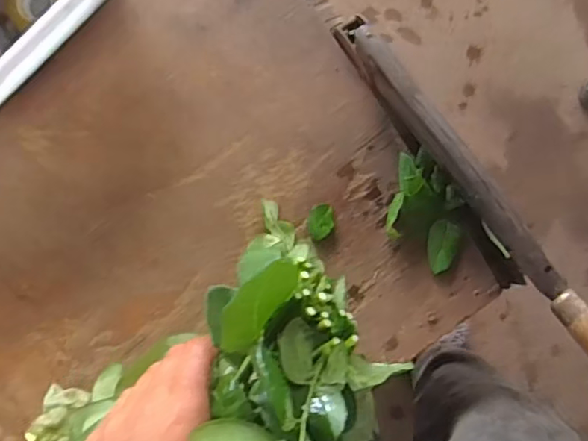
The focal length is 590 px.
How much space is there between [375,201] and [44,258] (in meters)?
0.31

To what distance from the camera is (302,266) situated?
1.169 ft

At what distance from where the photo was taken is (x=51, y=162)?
23.34 inches

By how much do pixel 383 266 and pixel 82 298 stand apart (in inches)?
11.12

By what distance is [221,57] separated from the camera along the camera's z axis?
58.0 centimetres

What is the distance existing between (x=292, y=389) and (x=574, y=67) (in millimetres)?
1182

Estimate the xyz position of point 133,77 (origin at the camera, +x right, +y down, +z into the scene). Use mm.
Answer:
(-150, -139, 589)

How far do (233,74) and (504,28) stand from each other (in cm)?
88.5

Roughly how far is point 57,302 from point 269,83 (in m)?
0.28

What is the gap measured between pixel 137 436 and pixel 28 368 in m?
0.29

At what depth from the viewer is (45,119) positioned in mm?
594

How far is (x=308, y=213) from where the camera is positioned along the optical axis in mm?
580

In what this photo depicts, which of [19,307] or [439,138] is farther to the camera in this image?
[19,307]

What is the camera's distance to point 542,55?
123.2cm

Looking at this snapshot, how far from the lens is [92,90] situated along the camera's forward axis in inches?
23.33

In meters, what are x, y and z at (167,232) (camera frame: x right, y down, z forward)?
(-0.115, 0.010, 0.586)

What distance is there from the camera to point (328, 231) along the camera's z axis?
568 mm

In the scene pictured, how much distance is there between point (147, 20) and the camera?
58.4 centimetres

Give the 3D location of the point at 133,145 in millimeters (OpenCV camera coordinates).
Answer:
(-149, -74, 592)

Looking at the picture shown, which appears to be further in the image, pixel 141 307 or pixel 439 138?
pixel 141 307
